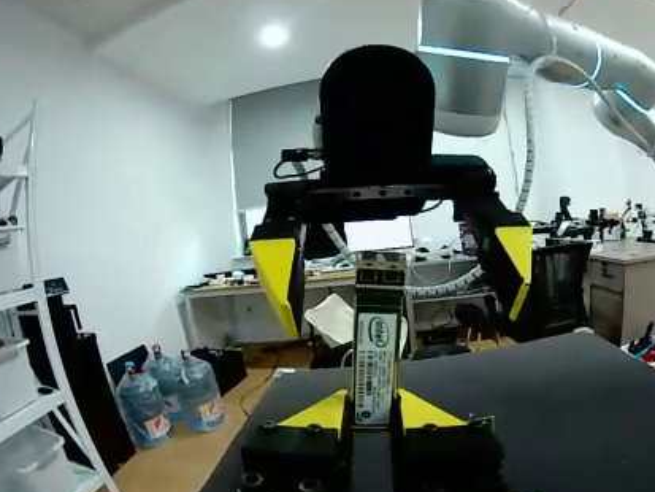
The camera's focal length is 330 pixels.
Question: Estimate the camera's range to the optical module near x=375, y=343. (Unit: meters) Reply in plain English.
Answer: Along the camera's viewing axis, the optical module near x=375, y=343 is 0.092 m out.

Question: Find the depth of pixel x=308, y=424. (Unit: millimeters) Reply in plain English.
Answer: The camera sees pixel x=308, y=424 at a depth of 81 mm.

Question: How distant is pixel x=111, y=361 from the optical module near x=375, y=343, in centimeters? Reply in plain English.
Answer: The real-world distance between the optical module near x=375, y=343 and pixel x=111, y=361 is approximately 233.7 cm.

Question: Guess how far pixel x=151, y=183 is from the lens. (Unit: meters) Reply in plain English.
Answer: Seen from the camera, pixel x=151, y=183 lies at a depth of 2.415 m.

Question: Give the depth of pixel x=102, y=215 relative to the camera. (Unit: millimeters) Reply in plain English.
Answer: From the lens, pixel x=102, y=215 is about 1885 mm away.

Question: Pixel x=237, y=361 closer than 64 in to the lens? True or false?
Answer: false

